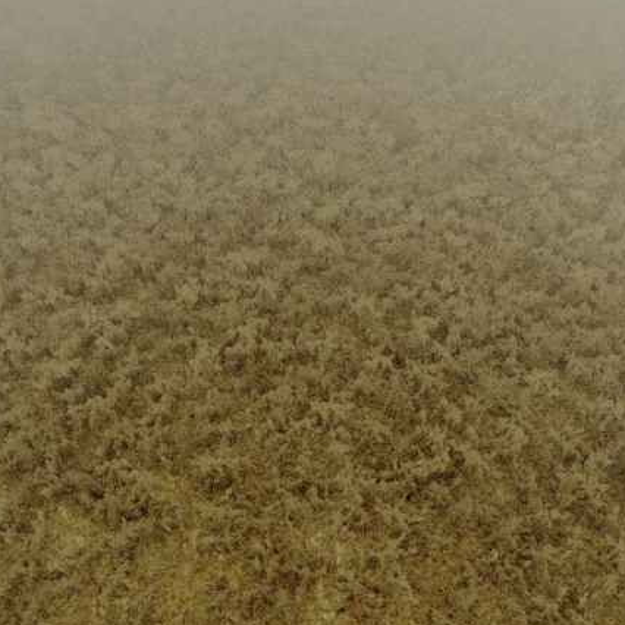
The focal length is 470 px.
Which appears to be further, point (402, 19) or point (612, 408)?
point (402, 19)

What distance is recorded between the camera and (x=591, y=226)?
10.6 meters

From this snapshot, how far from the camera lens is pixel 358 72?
18.1m

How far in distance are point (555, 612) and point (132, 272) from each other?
28.3 ft

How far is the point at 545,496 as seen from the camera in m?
6.18

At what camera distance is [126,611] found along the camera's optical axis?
5215mm

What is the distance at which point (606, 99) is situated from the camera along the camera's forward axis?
50.4 feet

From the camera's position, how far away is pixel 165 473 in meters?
6.54

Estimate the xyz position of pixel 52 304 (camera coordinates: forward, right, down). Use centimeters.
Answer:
(862, -474, -10)

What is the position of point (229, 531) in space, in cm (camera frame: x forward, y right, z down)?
(577, -107, 283)

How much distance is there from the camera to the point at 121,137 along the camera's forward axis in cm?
1406

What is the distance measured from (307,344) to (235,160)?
689 centimetres

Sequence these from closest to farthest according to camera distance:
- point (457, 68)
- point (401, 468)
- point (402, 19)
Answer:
point (401, 468) < point (457, 68) < point (402, 19)

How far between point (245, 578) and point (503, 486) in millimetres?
3767

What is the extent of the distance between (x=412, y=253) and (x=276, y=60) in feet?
41.8

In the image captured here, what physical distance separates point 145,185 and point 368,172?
5598 mm

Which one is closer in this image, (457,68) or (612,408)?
(612,408)

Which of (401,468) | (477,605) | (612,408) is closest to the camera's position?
(477,605)

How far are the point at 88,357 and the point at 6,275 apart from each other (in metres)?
3.11

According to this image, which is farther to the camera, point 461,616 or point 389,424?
point 389,424

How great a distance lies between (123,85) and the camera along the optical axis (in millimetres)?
16984

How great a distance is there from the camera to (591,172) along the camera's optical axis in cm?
1274

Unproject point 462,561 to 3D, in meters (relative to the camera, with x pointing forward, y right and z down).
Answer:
(5.48, 1.85, 3.07)
